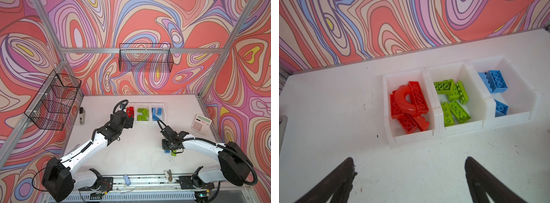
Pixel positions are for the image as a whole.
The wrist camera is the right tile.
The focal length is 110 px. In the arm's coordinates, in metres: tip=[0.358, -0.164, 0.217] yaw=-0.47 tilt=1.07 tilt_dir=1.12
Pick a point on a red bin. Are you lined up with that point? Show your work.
Red bin: pixel (413, 138)
Going straight down, the gripper lands at: (411, 176)
Offset right in the image ~ 0.005 m
Offset up in the image ~ 0.070 m
Image right, in the arm's axes = (cos(yaw), sin(yaw)) = (cos(-0.47), sin(-0.47)) = (0.892, -0.453)
Image up, in the arm's axes = (-sin(yaw), cos(yaw)) = (0.453, 0.892)
Move = offset right * image right + offset up * image up = 0.005 * (0.892, -0.453) + 0.070 * (0.453, 0.892) = (0.036, 0.060) m
Goal = tip + move = (0.358, -0.164) + (0.036, 0.060) = (0.394, -0.104) m
Distance to move = sqrt(0.036**2 + 0.060**2) = 0.070 m
Lined up (within 0.02 m)? 0.070 >= 0.02, so no
